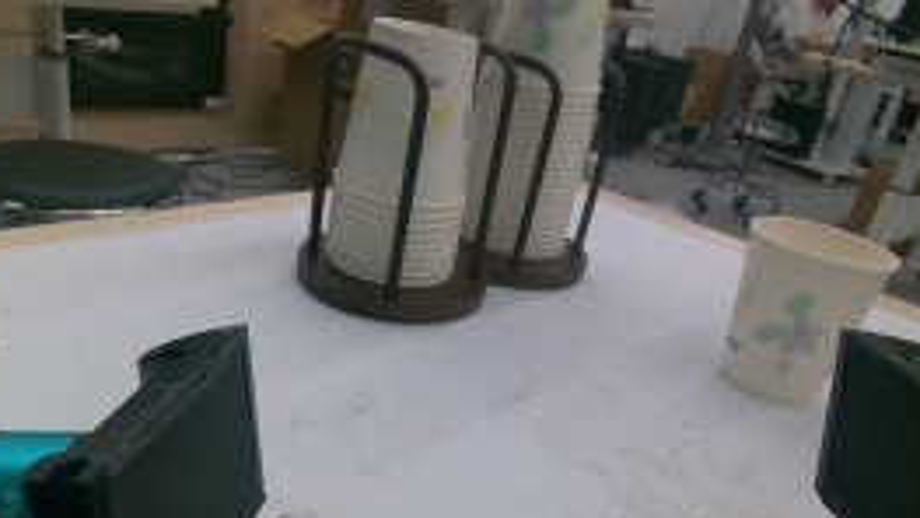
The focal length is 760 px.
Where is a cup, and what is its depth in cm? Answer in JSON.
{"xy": [813, 278], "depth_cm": 35.4}
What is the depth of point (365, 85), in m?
0.37
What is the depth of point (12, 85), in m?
1.84
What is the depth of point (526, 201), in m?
0.45
